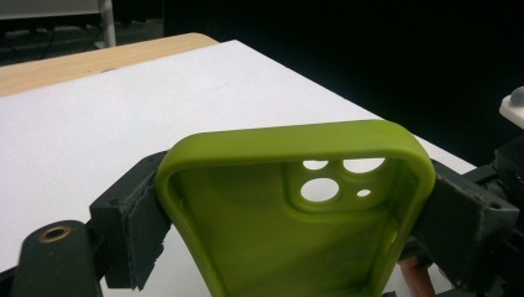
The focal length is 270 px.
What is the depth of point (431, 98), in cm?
73.6
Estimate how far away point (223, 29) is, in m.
1.426
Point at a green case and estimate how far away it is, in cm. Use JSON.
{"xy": [281, 241], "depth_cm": 9.7}
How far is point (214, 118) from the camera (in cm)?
33.8
